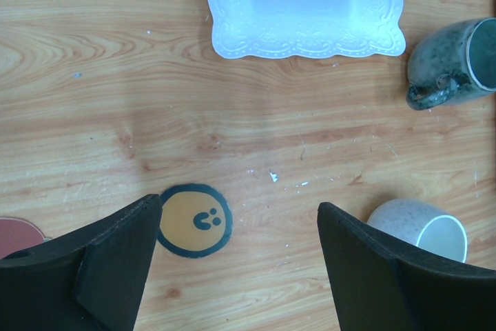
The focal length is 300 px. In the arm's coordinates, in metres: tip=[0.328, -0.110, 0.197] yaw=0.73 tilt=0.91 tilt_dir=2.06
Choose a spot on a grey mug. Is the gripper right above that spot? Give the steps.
Grey mug: at (463, 60)
Spot straight below the gripper: (192, 184)
Gap right in the image ≈ 0.278 m
Gap up in the image ≈ 0.139 m
Image right, in the arm's axes = (cos(yaw), sin(yaw)) = (cos(0.73), sin(0.73)) = (0.745, 0.667)
Image up, in the arm's axes = (-sin(yaw), cos(yaw)) = (-0.667, 0.745)
Move = gap right · image right + gap up · image up = 0.278 · (0.745, 0.667) + 0.139 · (-0.667, 0.745) = (0.114, 0.289) m
Goal = tip + move = (0.328, -0.110) + (0.114, 0.289) = (0.442, 0.179) m
Length of the move = √(0.114² + 0.289²) = 0.311 m
Lined up (within 0.02 m)? 0.311 ≥ 0.02, so no
